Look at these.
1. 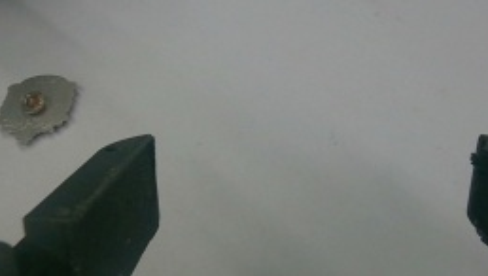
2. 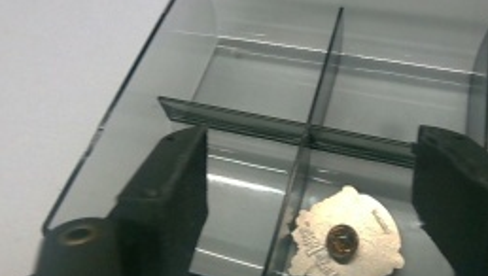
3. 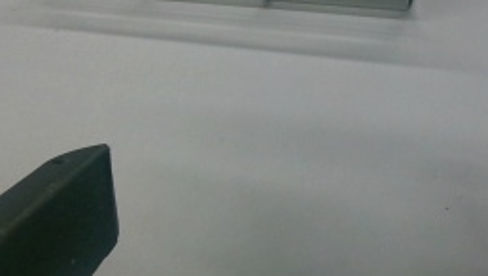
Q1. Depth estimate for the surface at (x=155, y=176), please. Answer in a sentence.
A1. The z-distance from the camera to the surface at (x=155, y=176) is 14.7 cm.

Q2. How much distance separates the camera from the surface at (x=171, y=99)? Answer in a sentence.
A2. Relative to the camera, the surface at (x=171, y=99) sits at a depth of 16.4 cm.

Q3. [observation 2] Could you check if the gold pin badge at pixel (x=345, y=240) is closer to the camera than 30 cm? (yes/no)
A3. Yes

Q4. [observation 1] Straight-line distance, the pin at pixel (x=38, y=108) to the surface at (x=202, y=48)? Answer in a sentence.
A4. The distance of the pin at pixel (x=38, y=108) from the surface at (x=202, y=48) is about 8.6 cm.

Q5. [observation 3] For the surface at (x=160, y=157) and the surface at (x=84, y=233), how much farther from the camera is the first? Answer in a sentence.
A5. Seen from the camera, the surface at (x=160, y=157) lies further off than the surface at (x=84, y=233) by about 7.1 cm.

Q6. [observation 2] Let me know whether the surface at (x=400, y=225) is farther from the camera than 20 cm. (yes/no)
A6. No

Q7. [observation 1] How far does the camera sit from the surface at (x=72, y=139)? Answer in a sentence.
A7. The distance from the camera to the surface at (x=72, y=139) is 19.6 cm.

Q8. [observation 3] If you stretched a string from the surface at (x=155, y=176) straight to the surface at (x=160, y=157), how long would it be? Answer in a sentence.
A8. Taking depth into account, the surface at (x=155, y=176) and the surface at (x=160, y=157) are 0.8 cm apart.

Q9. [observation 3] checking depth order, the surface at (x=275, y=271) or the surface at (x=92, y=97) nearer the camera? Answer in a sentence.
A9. The surface at (x=275, y=271) and the surface at (x=92, y=97) differ in depth, and the closer of them is the surface at (x=275, y=271).

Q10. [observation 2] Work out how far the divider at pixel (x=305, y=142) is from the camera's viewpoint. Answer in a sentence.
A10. The divider at pixel (x=305, y=142) lies at roughly 15.0 cm from the camera.

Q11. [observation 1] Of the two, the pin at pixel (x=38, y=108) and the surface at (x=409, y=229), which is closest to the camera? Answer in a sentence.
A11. Of the pin at pixel (x=38, y=108) and the surface at (x=409, y=229), nearest the camera position is the surface at (x=409, y=229).

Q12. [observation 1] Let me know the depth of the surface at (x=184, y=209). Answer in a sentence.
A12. The distance from the camera to the surface at (x=184, y=209) is 17.2 cm.

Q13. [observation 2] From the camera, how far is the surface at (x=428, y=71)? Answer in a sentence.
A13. The distance between the camera and the surface at (x=428, y=71) comes out to 17.3 cm.

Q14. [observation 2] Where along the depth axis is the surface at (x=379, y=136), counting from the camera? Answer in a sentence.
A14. The distance between the lens and the surface at (x=379, y=136) is 16.1 cm.

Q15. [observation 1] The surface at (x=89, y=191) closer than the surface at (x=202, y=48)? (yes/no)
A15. Yes

